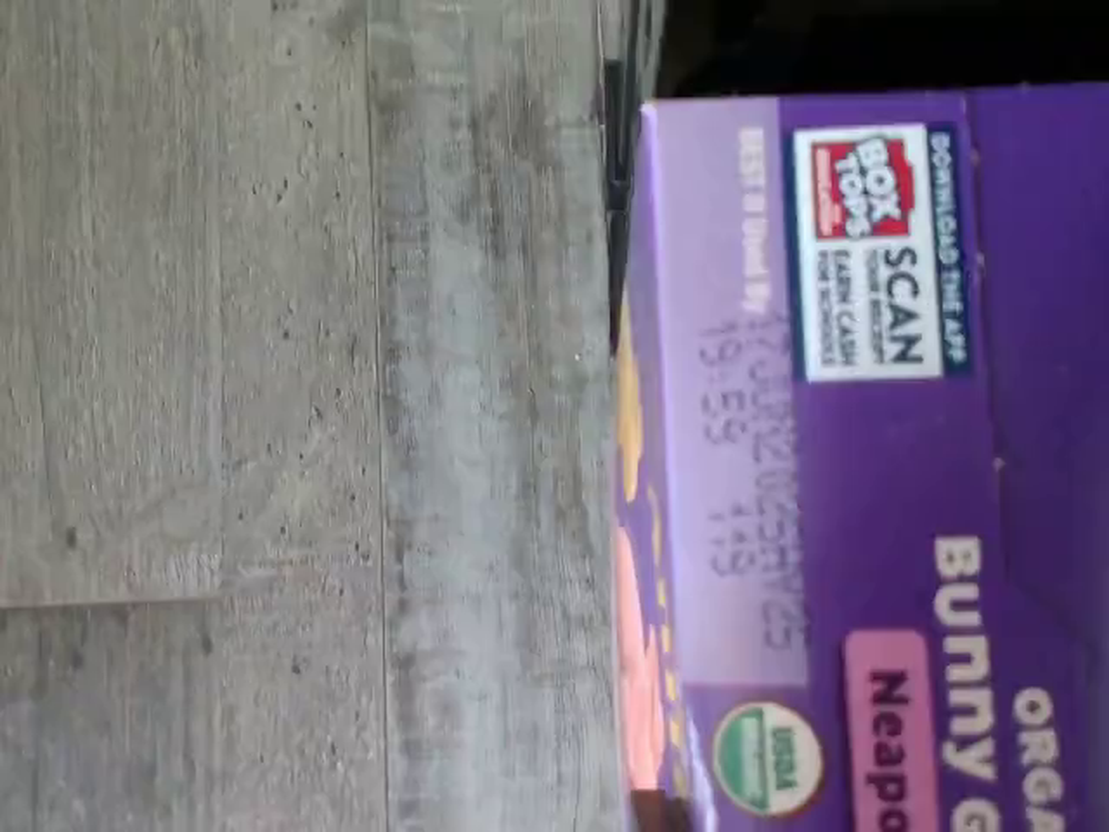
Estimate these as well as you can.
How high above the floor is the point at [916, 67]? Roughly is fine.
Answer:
133 mm.
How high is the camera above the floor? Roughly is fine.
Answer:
374 mm.
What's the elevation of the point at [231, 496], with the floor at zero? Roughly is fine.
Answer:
0 mm.
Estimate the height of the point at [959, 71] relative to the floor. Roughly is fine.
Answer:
129 mm.
